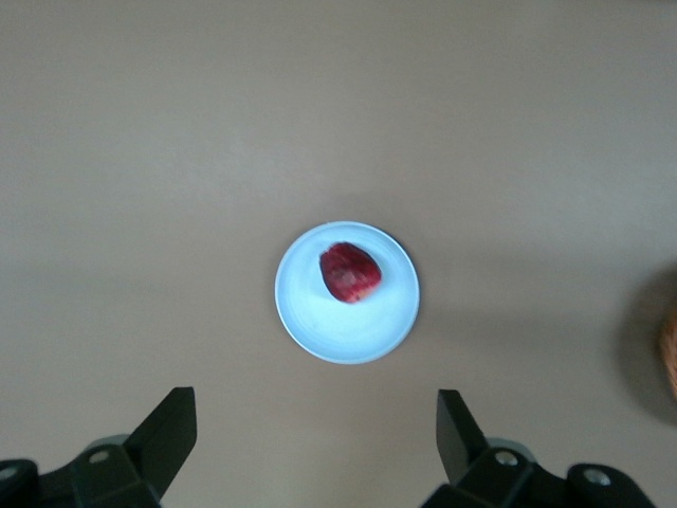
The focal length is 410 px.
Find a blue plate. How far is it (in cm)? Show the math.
Position in the image: (342, 332)
Edge pixels: (275, 292), (419, 292)
Size in pixels = 419 - 275 = 144 px
True size: about 20.1 cm
Depth = focal length * true size / size in pixels = 410 * 20.1 / 144 = 57.2 cm
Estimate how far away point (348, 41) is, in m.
0.551
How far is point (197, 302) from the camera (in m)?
0.613
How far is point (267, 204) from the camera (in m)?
0.587
